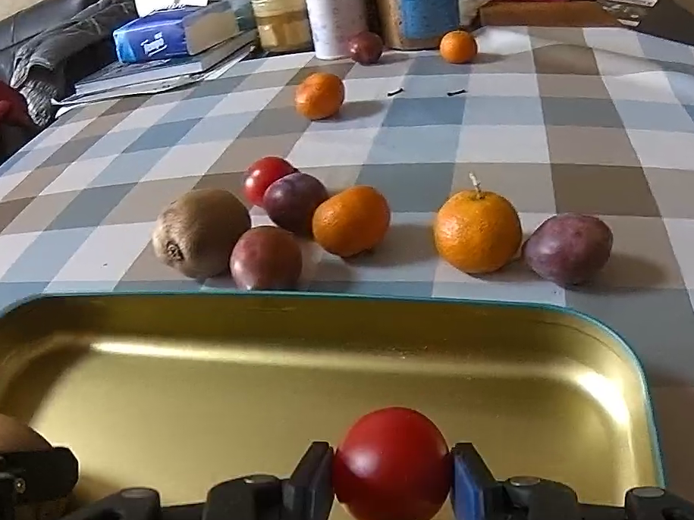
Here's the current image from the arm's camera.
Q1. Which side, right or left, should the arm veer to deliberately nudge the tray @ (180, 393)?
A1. left

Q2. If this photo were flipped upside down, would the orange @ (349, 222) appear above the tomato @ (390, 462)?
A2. no

